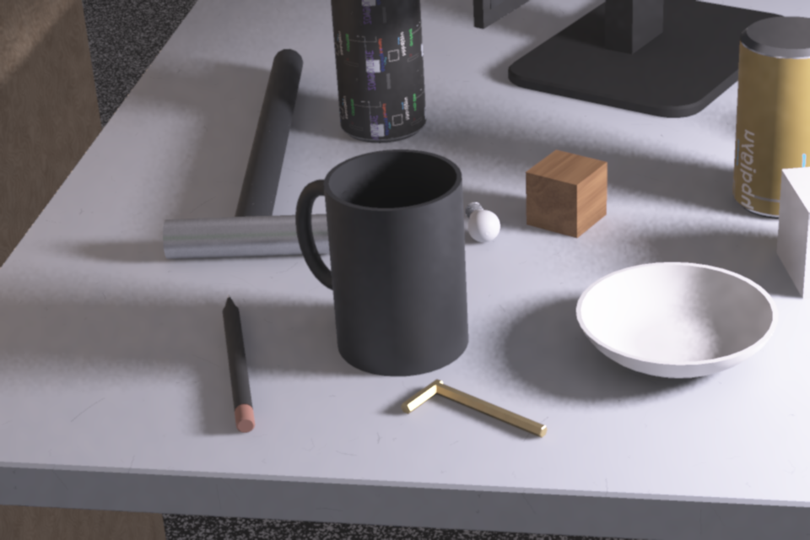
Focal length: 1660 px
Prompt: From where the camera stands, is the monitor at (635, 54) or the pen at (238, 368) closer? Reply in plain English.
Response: The pen, by the look of it.

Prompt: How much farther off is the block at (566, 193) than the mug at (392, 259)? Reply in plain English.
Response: 16.2 centimeters behind.

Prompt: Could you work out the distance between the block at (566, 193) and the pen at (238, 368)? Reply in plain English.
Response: Around 26.2 centimeters, point to point.

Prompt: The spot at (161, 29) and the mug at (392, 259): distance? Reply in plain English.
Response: Just about 312.0 centimeters.

